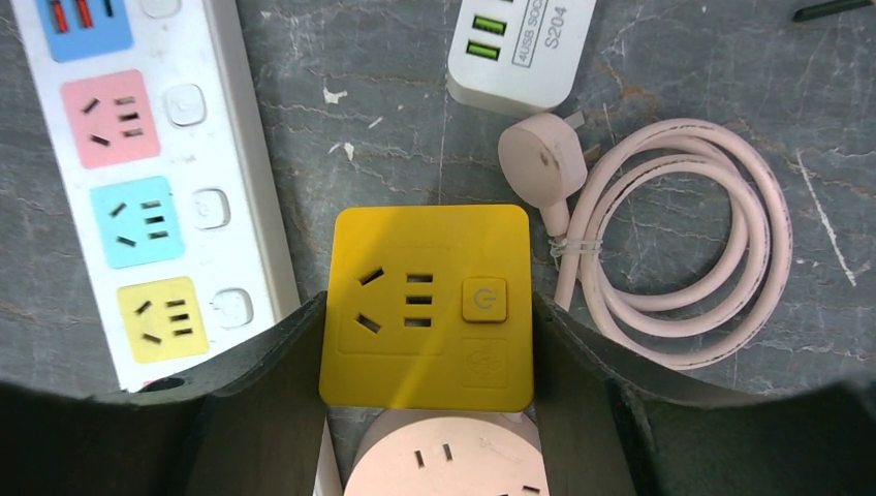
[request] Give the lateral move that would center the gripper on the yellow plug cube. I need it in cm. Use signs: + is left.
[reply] +0.5
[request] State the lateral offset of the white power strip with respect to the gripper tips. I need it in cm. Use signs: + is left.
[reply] +11.6
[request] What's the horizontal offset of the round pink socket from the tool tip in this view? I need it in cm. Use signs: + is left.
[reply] -0.5
